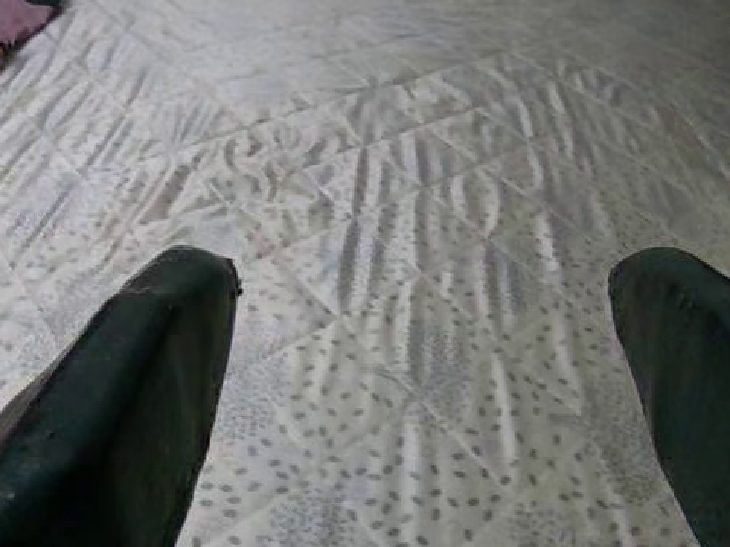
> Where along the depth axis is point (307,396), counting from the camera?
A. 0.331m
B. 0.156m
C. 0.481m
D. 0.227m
C
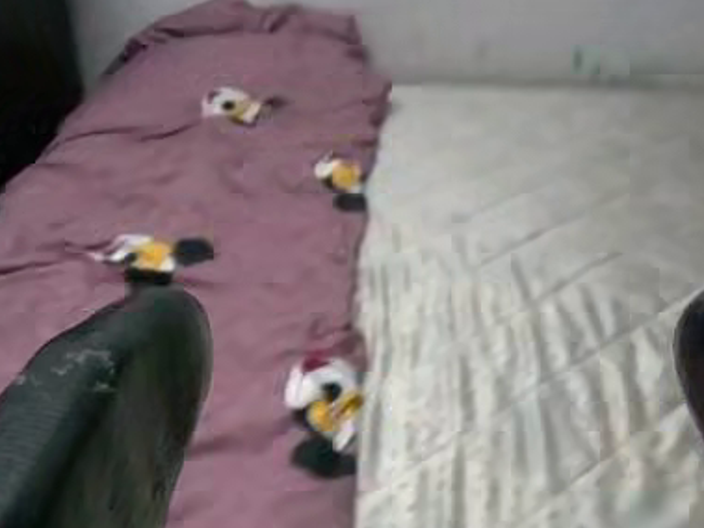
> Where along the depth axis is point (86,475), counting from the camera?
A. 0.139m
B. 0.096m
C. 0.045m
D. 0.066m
D
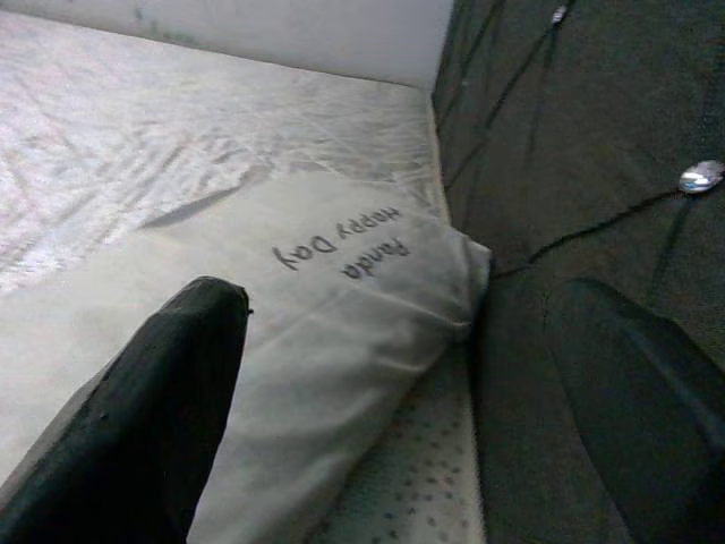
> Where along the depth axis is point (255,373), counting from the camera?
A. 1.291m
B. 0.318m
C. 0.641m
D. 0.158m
B
